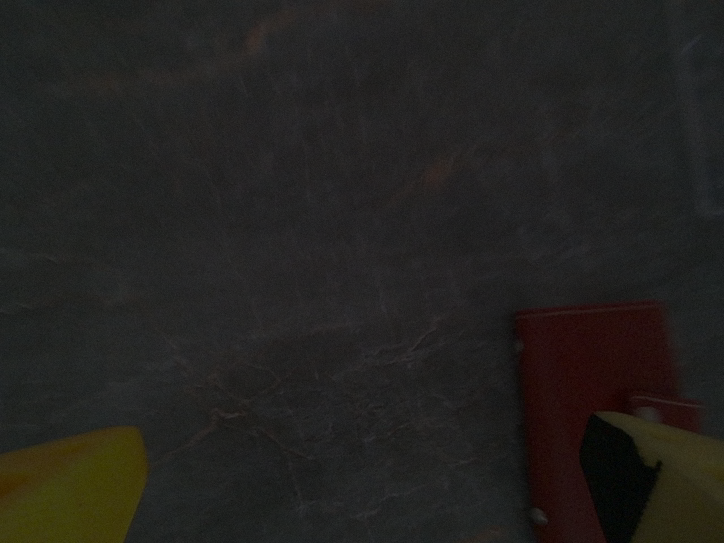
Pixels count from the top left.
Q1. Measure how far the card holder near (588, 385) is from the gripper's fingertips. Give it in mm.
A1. It measures 149 millimetres.

